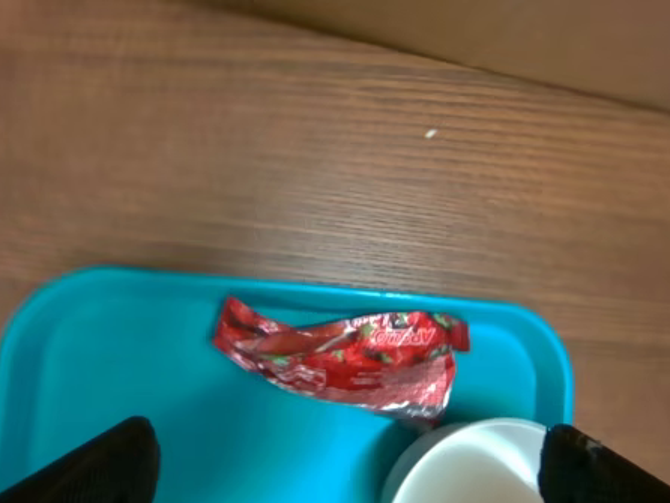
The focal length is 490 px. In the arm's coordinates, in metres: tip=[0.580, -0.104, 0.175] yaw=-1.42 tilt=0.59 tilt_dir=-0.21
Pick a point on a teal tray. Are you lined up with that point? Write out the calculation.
Teal tray: at (278, 458)
Going straight down, the gripper lands at: (279, 368)
Offset right in the picture ≈ 0.004 m
Offset up in the picture ≈ -0.053 m
Picture right, in the arm's axes = (cos(yaw), sin(yaw)) = (cos(-1.42), sin(-1.42)) = (0.150, -0.989)
Picture up, in the arm's axes = (-sin(yaw), cos(yaw)) = (0.989, 0.150)
Move = offset right · picture right + offset up · picture up = 0.004 · (0.150, -0.989) + (-0.053) · (0.989, 0.150) = (-0.052, -0.012) m
Goal = tip + move = (0.580, -0.104) + (-0.052, -0.012) = (0.528, -0.116) m
Length of the move = √((-0.052)² + (-0.012)²) = 0.053 m
Lined up (within 0.02 m)? 0.053 ≥ 0.02, so no
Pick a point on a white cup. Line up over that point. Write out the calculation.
White cup: at (461, 494)
Going straight down, the gripper lands at: (279, 368)
Offset right in the picture ≈ 0.082 m
Offset up in the picture ≈ -0.057 m
Picture right, in the arm's axes = (cos(yaw), sin(yaw)) = (cos(-1.42), sin(-1.42)) = (0.150, -0.989)
Picture up, in the arm's axes = (-sin(yaw), cos(yaw)) = (0.989, 0.150)
Move = offset right · picture right + offset up · picture up = 0.082 · (0.150, -0.989) + (-0.057) · (0.989, 0.150) = (-0.044, -0.090) m
Goal = tip + move = (0.580, -0.104) + (-0.044, -0.090) = (0.536, -0.194) m
Length of the move = √((-0.044)² + (-0.090)²) = 0.100 m
Already lined up (within 0.02 m)? 0.100 ≥ 0.02, so no
